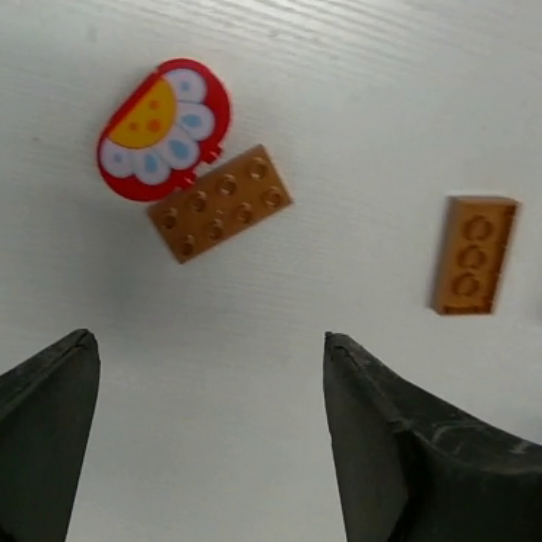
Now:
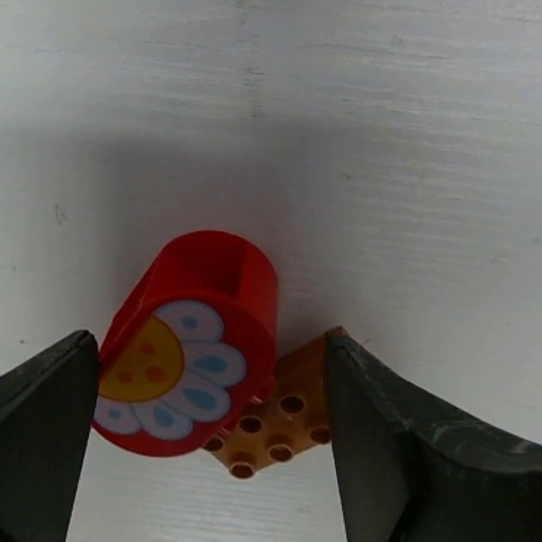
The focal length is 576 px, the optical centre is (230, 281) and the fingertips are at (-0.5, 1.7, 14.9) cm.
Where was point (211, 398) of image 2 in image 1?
[185, 148]
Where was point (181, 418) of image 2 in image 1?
[161, 166]
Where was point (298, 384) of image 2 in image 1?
[232, 173]
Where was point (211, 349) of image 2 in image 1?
[193, 108]
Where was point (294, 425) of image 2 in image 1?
[226, 207]
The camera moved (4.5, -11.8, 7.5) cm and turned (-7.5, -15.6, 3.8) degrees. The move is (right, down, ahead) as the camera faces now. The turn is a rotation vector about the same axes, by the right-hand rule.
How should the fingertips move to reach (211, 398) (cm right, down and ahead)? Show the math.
Match in image 1: (185, 148)
Lens distortion: small
Corrected for the turn = (185, 148) rotated by (7.5, 15.6, -3.8) degrees = (333, 61)
Shift in y = 61 - 398 = -337 px
Pixels from centre = 61 - 281 = -220 px
Depth = (focal length × move down - pixels from centre × move ahead) / shift = (576 × (-11.8) - (-220) × 7.5) / (-337) = (-6796.8 - (-1650)) / (-337) = -5146.8 / (-337) = 15.3 cm
Right of the camera = (x - centre x) × depth / focal length = (211 - 230) × 15.3 / 576 = -0.5 cm
Down from the camera = (y - centre y) × depth / focal length = (398 - 281) × 15.3 / 576 = 3.1 cm
From the fingertips = (right, down, depth) - fingertips = (-0.5, 3.1, 15.3) - (-0.5, 1.7, 14.9) = (0.0, 1.4, 0.4) cm
Is that point where the fingertips would close? maybe
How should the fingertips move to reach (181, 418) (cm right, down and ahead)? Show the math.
Match in image 1: (161, 166)
Lens distortion: small
Corrected for the turn = (161, 166) rotated by (7.5, 15.6, -3.8) degrees = (309, 84)
Shift in y = 84 - 418 = -334 px
Pixels from centre = 84 - 281 = -197 px
Depth = (focal length × move down - pixels from centre × move ahead) / shift = (576 × (-11.8) - (-197) × 7.5) / (-334) = (-6796.8 - (-1477.5)) / (-334) = -5319.3 / (-334) = 15.9 cm
Right of the camera = (x - centre x) × depth / focal length = (181 - 230) × 15.9 / 576 = -1.4 cm
Down from the camera = (y - centre y) × depth / focal length = (418 - 281) × 15.9 / 576 = 3.8 cm
From the fingertips = (right, down, depth) - fingertips = (-1.4, 3.8, 15.9) - (-0.5, 1.7, 14.9) = (-0.9, 2.1, 1.0) cm
Is that point where the fingertips would close? no
